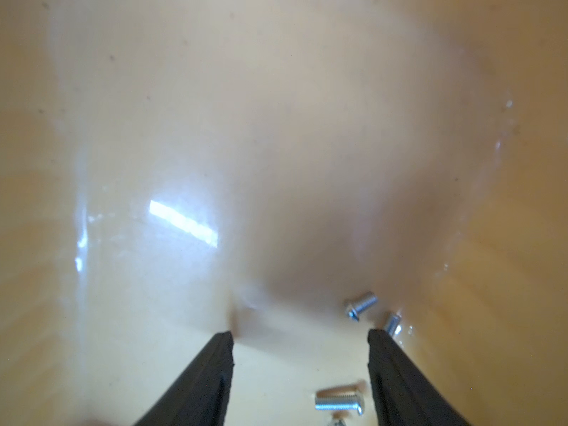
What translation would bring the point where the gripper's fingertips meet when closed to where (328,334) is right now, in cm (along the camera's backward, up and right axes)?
(-1.8, -0.4, 1.5)

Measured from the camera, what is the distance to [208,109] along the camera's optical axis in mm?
78

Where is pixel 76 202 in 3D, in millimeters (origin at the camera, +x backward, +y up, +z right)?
(-89, 3, -73)

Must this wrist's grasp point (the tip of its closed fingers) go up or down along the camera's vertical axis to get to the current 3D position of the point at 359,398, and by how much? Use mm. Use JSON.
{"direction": "down", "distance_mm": 43}

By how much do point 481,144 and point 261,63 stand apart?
0.082 m

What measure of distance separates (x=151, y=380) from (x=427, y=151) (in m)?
0.156

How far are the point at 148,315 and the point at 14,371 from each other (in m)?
0.047

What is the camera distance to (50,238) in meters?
0.094

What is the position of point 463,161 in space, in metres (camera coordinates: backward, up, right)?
(-0.085, 0.018, 0.067)

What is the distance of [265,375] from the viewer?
12.1cm

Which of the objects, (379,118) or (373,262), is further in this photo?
(373,262)

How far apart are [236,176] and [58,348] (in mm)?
108

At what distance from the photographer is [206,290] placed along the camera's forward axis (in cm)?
10.4

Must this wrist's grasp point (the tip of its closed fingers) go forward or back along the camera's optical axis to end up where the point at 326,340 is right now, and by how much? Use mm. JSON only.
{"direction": "forward", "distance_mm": 19}

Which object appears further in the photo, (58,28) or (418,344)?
(418,344)

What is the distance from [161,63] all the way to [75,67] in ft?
0.081

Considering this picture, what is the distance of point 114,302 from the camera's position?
106mm

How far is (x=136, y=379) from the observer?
0.397 feet

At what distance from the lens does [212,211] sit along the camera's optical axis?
0.091m

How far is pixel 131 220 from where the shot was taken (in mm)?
92

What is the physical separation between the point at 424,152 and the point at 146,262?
4.47 inches

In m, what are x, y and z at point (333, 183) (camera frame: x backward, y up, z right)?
(-0.088, 0.010, 0.019)

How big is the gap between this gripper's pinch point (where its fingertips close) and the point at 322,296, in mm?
21

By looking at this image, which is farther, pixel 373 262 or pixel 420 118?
pixel 373 262

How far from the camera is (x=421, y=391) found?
2.44 inches
